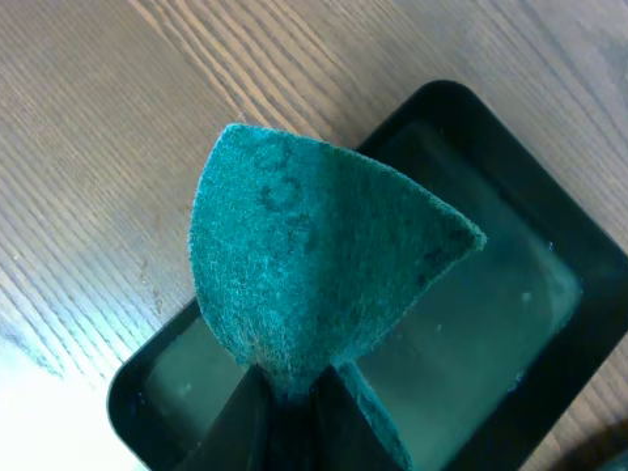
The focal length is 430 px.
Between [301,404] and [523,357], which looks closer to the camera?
[301,404]

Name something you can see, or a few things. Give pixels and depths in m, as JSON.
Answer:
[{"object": "rectangular dark-green tray", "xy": [510, 329], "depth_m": 0.282}, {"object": "wooden table", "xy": [28, 157], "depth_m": 0.241}]

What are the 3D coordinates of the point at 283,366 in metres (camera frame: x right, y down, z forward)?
(-0.006, 0.026, 0.083)

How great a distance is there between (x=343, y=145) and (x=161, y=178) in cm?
11.7

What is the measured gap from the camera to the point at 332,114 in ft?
0.922

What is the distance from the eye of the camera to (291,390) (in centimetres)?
8.2

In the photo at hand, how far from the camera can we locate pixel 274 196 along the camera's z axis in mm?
93

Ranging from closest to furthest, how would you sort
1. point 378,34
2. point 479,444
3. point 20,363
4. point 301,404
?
point 301,404 → point 20,363 → point 479,444 → point 378,34

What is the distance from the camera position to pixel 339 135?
0.280 meters

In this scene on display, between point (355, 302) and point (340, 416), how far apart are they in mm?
26

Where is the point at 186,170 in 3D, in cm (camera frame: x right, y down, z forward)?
(-7.8, -4.0, 25.7)

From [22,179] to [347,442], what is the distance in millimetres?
257

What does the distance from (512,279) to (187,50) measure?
25.9 cm

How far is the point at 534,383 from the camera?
0.268 m

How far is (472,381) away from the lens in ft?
0.894

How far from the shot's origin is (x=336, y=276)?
89mm

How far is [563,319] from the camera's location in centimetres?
29.0

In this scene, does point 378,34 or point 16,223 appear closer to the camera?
point 16,223
